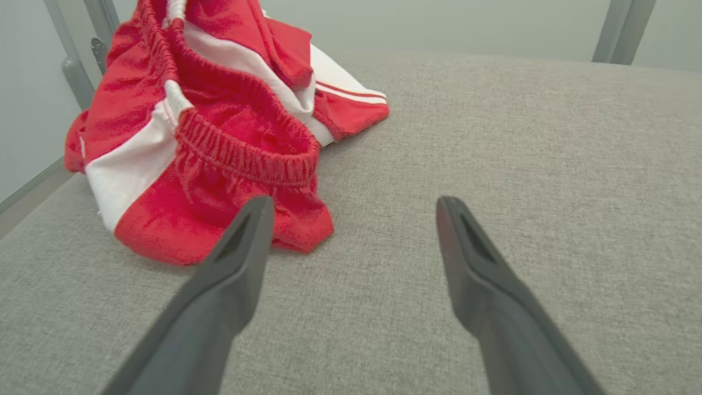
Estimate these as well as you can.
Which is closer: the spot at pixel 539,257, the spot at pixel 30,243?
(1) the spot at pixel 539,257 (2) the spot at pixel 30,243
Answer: (1)
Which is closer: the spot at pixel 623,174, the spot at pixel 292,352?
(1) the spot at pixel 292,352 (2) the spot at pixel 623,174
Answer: (1)
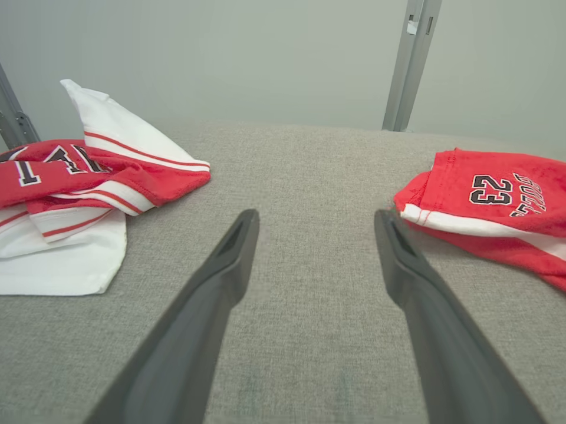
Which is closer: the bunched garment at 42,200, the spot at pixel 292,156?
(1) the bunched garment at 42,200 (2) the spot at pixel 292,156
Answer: (1)
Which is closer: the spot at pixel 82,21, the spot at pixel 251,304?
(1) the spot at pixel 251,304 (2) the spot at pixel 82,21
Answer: (1)
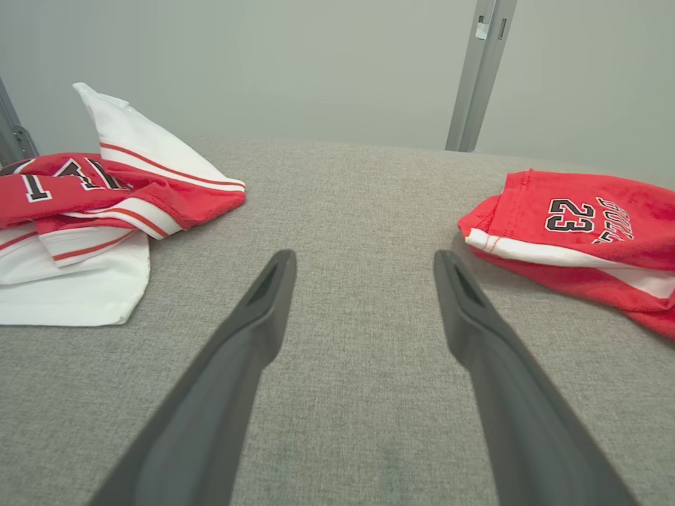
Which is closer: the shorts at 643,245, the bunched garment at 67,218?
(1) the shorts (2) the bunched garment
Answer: (1)
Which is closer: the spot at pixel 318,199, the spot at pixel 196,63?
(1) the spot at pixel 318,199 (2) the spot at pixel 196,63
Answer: (1)
